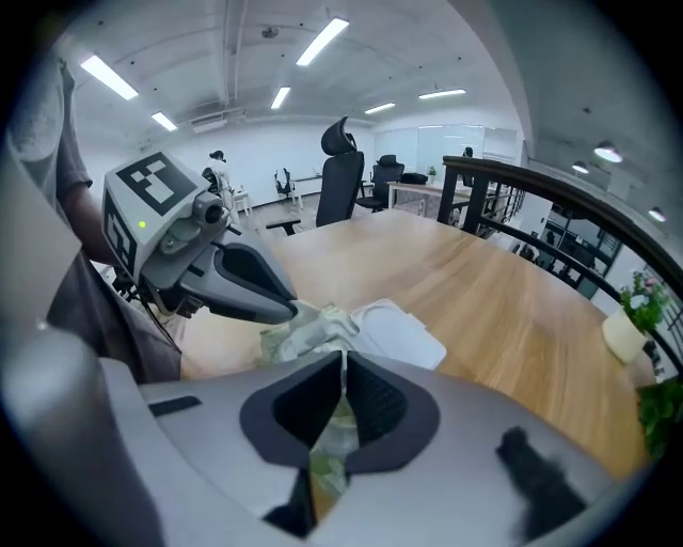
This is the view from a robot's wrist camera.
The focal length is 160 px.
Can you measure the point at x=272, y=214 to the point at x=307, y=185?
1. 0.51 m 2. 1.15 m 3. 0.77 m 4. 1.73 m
4.
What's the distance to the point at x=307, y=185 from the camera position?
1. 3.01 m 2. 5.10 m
2.
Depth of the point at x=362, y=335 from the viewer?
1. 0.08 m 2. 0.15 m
2.
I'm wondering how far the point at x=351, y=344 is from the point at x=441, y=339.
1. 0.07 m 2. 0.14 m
2.
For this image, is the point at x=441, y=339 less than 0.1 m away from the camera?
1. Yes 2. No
2.
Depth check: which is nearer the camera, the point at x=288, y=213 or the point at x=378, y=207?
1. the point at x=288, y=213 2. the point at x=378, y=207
2.
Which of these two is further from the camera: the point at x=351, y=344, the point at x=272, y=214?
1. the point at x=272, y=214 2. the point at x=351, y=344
1.
